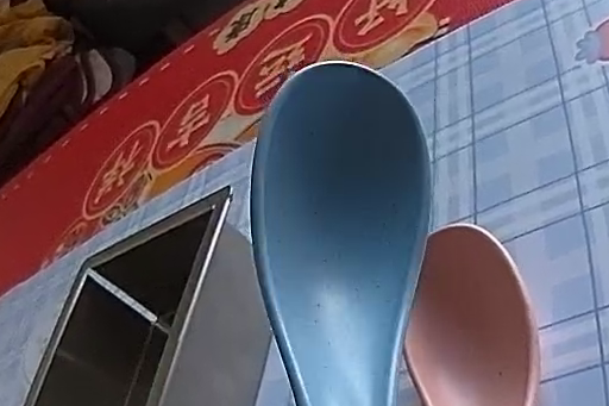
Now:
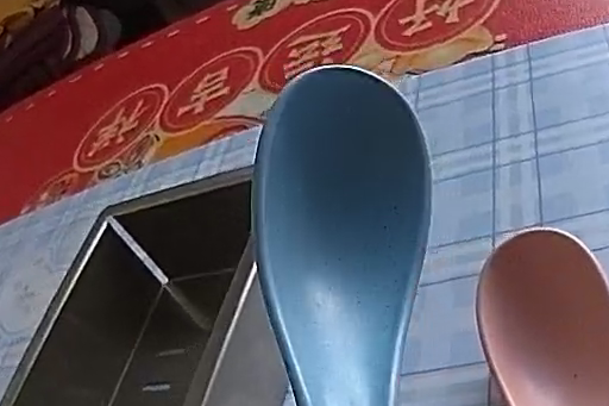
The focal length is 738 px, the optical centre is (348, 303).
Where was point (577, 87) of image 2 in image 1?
[514, 60]
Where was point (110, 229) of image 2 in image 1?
[89, 278]
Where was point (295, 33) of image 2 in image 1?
[265, 50]
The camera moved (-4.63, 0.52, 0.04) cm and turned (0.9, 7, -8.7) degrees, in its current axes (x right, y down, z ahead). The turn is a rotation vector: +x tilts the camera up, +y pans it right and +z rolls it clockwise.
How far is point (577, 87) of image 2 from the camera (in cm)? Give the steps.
Match in image 1: (514, 60)
Lens distortion: too large to triangulate
Estimated depth ~ 26.7 cm
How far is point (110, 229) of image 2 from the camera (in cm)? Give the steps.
Match in image 1: (89, 278)
Lens distortion: too large to triangulate
Estimated depth ~ 28.0 cm
